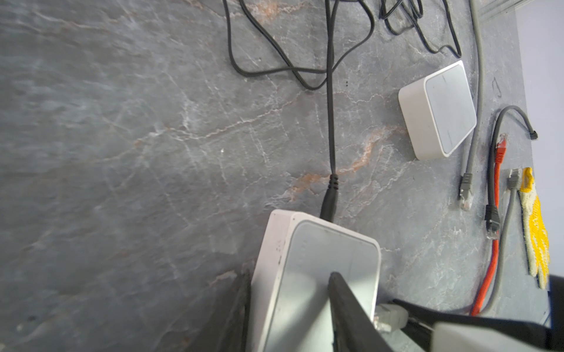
Input: Of the point at column 260, row 221 and the point at column 49, row 165, which has the smaller depth?
a. the point at column 49, row 165
b. the point at column 260, row 221
Output: a.
Input: How far does the white switch at pixel column 320, row 243 lie from the point of view of this shot?
a. 4.2 centimetres
b. 0.9 centimetres
c. 1.9 centimetres
d. 9.3 centimetres
Output: d.
Input: Distance from camera to the point at column 205, row 100: does it exceed 20 centimetres?
a. No
b. Yes
Output: a.
